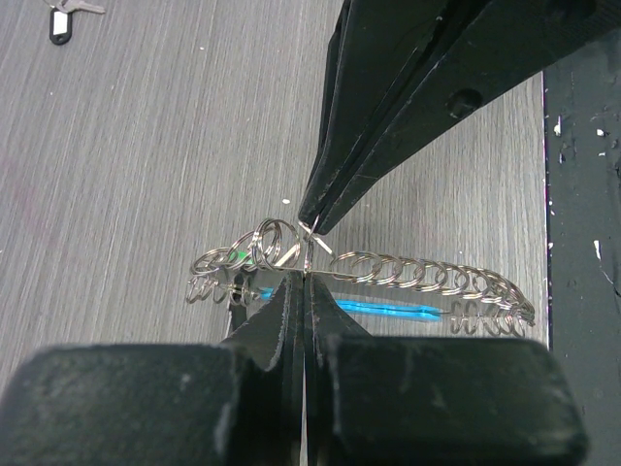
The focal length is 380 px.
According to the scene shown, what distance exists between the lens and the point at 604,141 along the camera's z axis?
0.277 m

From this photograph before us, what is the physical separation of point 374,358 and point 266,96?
12.69 inches

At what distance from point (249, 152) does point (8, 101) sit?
255 mm

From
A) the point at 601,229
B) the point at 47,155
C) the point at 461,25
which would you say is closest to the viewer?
the point at 461,25

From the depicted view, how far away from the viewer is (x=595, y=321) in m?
0.249

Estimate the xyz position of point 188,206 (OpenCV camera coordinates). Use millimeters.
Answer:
(-100, -23, 310)

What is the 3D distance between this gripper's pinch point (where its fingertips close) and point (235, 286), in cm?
4.9

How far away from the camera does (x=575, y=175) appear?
274 millimetres

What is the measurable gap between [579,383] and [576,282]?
0.215 ft

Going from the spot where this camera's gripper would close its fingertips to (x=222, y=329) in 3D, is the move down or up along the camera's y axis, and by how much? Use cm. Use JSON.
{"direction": "down", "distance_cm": 5.2}

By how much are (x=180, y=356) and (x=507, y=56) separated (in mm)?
91

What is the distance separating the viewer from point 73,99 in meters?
0.354

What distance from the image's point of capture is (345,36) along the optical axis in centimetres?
9.7

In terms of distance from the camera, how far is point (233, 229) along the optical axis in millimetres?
299

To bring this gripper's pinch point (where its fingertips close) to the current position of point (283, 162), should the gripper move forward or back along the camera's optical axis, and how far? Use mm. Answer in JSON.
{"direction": "forward", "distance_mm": 158}

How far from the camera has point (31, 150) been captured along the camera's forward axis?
1.135ft

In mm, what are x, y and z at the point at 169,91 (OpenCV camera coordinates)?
(-128, -129, 341)

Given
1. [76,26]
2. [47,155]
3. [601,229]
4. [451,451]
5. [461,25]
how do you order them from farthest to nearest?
1. [76,26]
2. [47,155]
3. [601,229]
4. [461,25]
5. [451,451]

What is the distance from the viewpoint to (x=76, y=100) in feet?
1.159

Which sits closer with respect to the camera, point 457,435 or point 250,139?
point 457,435

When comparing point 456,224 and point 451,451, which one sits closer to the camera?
point 451,451

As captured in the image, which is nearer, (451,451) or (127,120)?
(451,451)

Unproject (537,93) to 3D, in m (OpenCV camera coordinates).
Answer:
(0.175, -0.110, 0.293)

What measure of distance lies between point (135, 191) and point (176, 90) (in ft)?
0.324

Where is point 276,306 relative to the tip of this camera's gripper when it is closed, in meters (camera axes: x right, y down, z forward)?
(-0.006, 0.001, -0.045)

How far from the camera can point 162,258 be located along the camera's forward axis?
0.302 metres

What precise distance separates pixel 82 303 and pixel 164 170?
0.126 m
